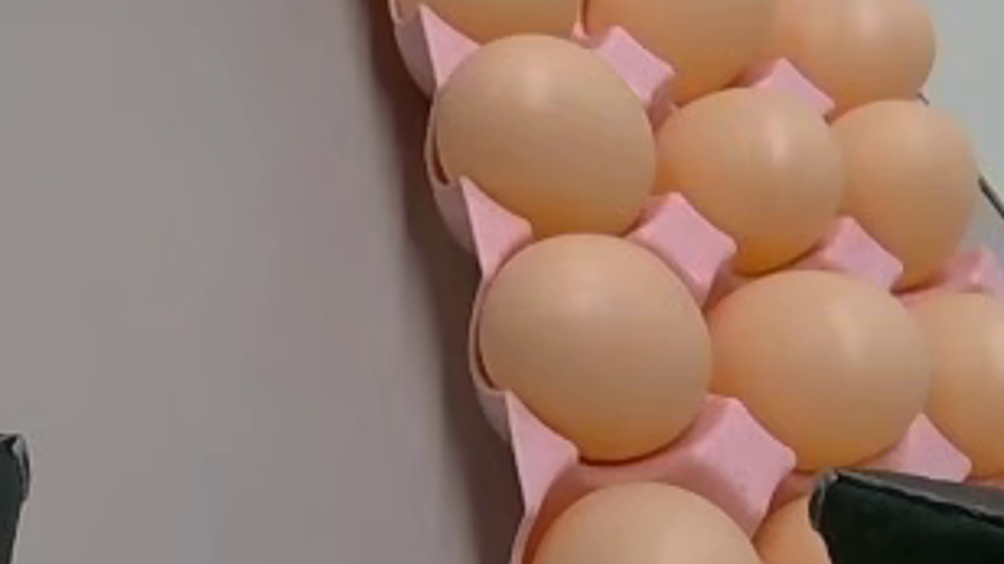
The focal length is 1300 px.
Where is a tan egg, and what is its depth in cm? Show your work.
Position in the image: (823, 356)
Edge pixels: (743, 287), (901, 432)
Size in the image = √((901 - 743)² + (432 - 287)²) = 214 px
Actual size ≈ 4.0 cm
Depth = focal length · actual size / size in the image = 1300 · 4.0 / 214 = 24.3 cm
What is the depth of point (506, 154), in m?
0.243
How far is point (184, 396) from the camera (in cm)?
23.8
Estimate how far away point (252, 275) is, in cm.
25.9
